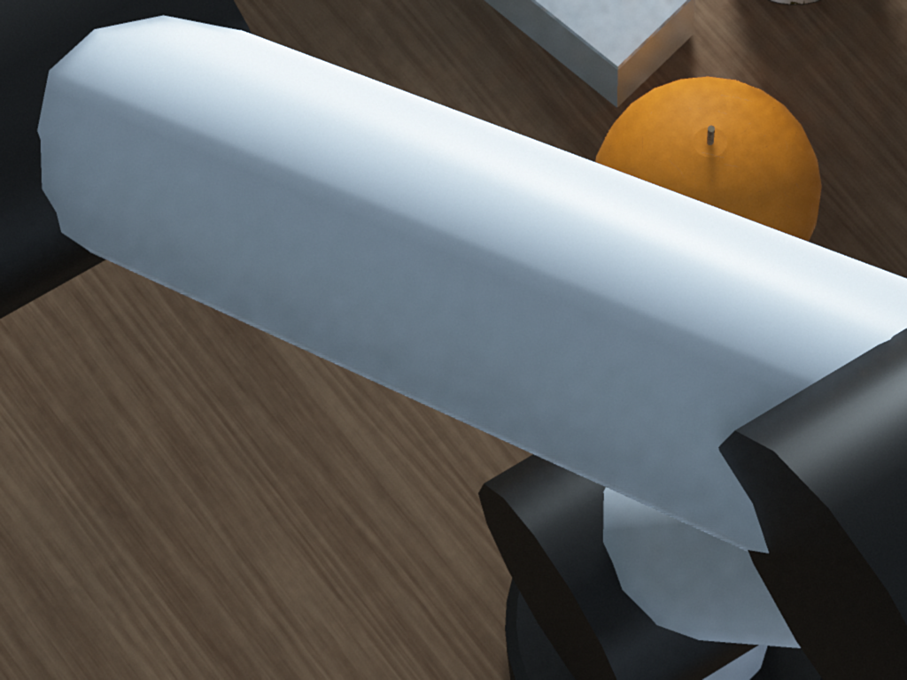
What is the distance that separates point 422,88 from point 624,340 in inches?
19.81

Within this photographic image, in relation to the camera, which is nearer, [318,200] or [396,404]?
[318,200]

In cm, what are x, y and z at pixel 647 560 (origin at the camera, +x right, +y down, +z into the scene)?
(5.4, 6.1, 80.1)

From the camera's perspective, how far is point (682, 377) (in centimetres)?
60.5

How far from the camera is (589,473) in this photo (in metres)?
0.639

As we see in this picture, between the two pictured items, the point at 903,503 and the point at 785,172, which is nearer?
the point at 903,503

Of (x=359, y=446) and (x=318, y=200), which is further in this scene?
(x=359, y=446)

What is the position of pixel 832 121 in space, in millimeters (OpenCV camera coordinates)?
(144, -83, 1092)

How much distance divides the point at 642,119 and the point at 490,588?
0.176m

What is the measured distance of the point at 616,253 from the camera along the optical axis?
62.4cm

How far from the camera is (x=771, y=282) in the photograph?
1.990ft

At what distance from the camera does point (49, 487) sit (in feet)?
3.431

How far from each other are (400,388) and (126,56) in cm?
11.5

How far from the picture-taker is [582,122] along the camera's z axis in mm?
1096

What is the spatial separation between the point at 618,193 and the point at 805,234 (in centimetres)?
39.3

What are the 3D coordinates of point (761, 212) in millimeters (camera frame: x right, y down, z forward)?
(108, -45, 1004)

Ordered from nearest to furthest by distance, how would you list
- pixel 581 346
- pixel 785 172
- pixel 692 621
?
pixel 581 346 → pixel 692 621 → pixel 785 172

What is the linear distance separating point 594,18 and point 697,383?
49.4 cm

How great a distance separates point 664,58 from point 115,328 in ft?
0.769

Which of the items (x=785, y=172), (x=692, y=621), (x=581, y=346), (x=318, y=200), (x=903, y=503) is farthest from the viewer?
(x=785, y=172)

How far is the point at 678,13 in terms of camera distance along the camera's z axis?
3.542 feet

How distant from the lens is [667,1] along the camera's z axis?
108.0 centimetres

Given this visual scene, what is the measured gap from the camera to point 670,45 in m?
1.097
